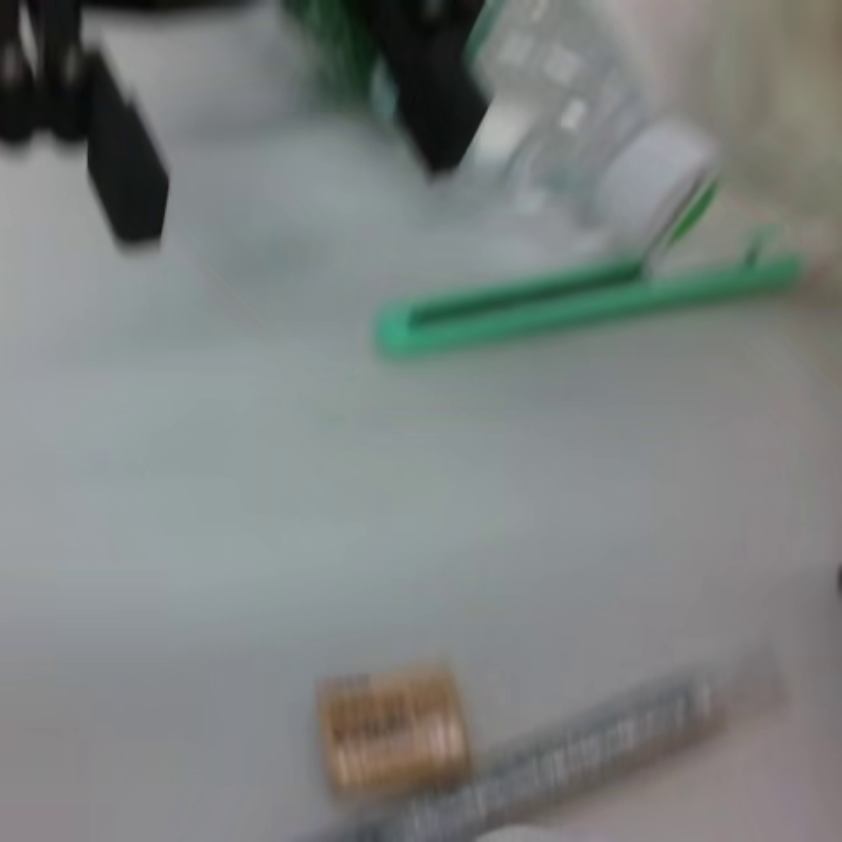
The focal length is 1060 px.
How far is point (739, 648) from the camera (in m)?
0.251
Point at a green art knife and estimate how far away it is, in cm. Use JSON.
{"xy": [588, 299], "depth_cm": 29.8}
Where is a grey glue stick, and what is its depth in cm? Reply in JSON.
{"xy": [562, 756], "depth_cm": 23.7}
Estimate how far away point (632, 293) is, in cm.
29.7
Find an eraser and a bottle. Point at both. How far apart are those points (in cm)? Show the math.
Eraser: pixel (390, 727), depth ≈ 23.6 cm
Bottle: pixel (562, 97), depth ≈ 29.9 cm
Offset across the image ≈ 16.7 cm
Depth offset = 29.9 − 23.6 = 6.3 cm
Distance = √(offset across the image² + depth offset²) = √(16.7² + 6.3²) = 17.8 cm
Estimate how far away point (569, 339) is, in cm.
30.2
